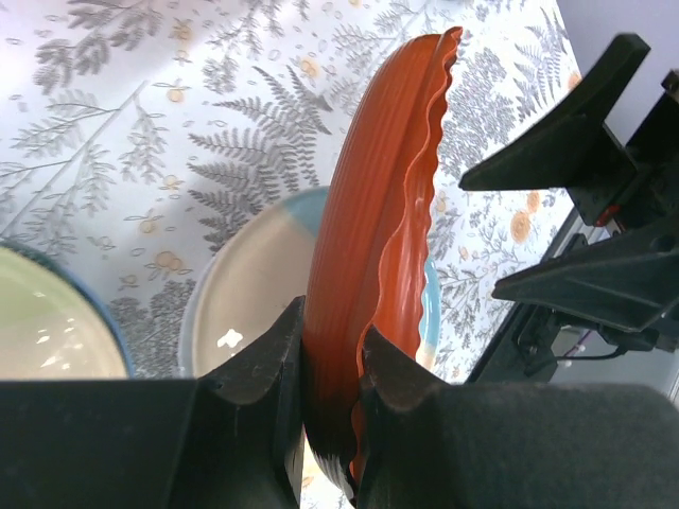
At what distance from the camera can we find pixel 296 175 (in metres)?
0.326

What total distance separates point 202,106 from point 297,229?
0.106m

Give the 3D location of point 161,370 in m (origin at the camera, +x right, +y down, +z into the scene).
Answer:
(-0.115, 0.076, 0.280)

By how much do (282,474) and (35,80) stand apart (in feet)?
0.868

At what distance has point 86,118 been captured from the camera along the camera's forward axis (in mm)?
245

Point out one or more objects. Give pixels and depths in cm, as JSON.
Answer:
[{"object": "plate", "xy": [382, 213], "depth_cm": 9.8}]

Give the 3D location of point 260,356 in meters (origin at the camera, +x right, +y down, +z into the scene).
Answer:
(-0.016, 0.022, 0.092)

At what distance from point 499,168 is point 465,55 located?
212 mm

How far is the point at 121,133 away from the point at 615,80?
0.957ft

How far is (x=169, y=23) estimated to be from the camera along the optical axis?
26.6 centimetres

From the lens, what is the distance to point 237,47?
0.957 ft

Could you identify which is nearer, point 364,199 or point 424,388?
point 424,388

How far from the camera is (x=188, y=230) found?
0.929ft

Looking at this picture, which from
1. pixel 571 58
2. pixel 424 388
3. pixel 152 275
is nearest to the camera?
pixel 424 388

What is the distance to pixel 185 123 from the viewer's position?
0.907ft

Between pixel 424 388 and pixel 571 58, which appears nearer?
pixel 424 388

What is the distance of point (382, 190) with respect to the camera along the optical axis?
99mm

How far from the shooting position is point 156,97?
26.5 centimetres
